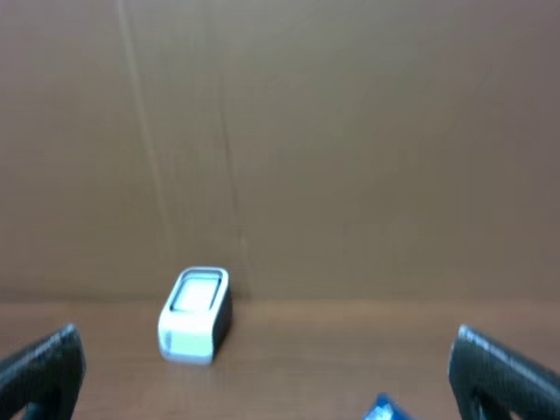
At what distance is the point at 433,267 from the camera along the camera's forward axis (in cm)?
63.2

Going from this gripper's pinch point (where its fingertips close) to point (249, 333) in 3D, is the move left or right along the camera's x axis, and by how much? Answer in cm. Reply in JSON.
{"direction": "left", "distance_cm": 4.6}

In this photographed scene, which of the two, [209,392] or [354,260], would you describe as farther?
[354,260]

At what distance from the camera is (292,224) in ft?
2.114

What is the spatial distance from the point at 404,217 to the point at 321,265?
0.525 feet

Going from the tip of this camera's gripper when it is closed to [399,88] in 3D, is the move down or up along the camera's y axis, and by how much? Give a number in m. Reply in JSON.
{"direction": "up", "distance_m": 0.209}

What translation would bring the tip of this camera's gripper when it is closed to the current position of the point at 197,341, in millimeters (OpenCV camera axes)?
(-116, 156, 451)

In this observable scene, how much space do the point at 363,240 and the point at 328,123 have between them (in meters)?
0.202

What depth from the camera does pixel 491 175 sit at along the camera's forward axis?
0.569 metres

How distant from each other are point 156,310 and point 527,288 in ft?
2.086

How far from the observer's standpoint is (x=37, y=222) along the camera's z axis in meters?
0.727

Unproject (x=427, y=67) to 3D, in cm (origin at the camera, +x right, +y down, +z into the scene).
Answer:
(20.5, -19.9, 53.2)

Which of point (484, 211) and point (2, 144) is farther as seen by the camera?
point (2, 144)

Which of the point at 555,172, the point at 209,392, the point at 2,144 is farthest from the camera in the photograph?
the point at 2,144

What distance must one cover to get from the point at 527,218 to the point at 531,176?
0.066 metres

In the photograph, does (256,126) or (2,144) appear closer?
(256,126)

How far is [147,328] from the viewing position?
649 millimetres

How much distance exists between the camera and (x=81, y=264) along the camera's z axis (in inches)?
29.30

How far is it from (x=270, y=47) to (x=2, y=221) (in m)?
0.636

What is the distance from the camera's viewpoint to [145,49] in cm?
58.2

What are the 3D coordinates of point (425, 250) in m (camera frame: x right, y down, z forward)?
(0.236, 0.065, 0.624)

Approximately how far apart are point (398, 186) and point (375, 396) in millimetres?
302

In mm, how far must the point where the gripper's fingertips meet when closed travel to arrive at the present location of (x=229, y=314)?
542

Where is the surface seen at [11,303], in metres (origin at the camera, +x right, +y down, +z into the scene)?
(-0.575, 0.201, 0.781)

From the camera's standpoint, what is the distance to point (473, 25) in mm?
505

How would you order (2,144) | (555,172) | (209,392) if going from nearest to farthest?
(209,392)
(555,172)
(2,144)

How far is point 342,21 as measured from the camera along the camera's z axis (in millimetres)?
527
